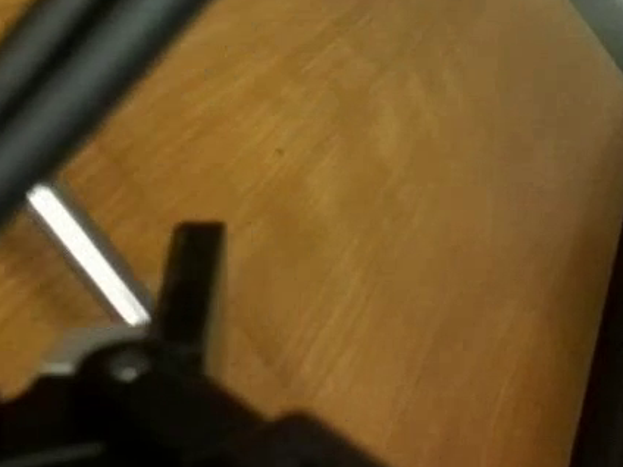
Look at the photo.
closer to camera (the surface at (591, 141) vs the surface at (482, 149)) - The surface at (482, 149)
camera depth of the surface at (288, 334) - 33.2 cm
real distance the surface at (525, 278) to the surface at (179, 172) - 22.3 cm
depth order the surface at (525, 278) vs the surface at (179, 172) - farther - The surface at (525, 278)
